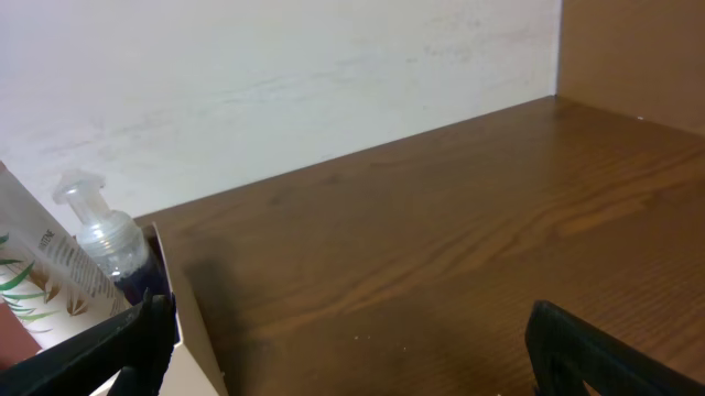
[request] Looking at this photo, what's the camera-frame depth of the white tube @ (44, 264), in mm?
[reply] 181 millimeters, roughly.
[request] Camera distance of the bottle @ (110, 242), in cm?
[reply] Looks like 28.4 centimeters.
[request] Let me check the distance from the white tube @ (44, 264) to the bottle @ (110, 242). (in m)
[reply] About 0.109 meters.
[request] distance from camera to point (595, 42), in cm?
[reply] 57.6 centimeters.
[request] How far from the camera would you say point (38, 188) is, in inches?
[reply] It's roughly 21.3 inches from the lens.
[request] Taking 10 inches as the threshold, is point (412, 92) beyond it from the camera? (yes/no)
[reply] yes
